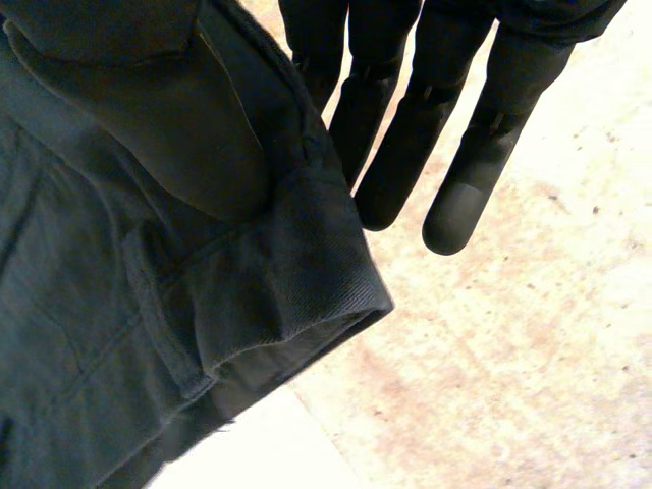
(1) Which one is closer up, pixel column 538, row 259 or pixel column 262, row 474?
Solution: pixel column 262, row 474
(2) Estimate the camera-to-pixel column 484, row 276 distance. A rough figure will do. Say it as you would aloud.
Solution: sixty-six centimetres
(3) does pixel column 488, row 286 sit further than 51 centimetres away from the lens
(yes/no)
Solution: yes
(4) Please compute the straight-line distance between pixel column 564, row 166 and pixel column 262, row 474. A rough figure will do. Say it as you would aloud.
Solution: sixty-four centimetres
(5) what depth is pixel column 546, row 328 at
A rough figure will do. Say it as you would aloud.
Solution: sixty-four centimetres
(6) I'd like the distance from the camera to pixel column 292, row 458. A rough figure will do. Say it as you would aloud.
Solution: sixty-one centimetres
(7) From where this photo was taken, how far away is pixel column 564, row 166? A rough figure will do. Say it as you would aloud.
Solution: sixty-three centimetres
